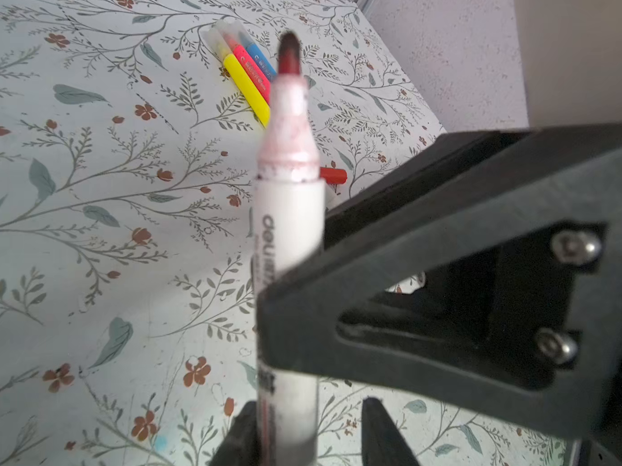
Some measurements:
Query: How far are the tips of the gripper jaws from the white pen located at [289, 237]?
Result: 0.061 metres.
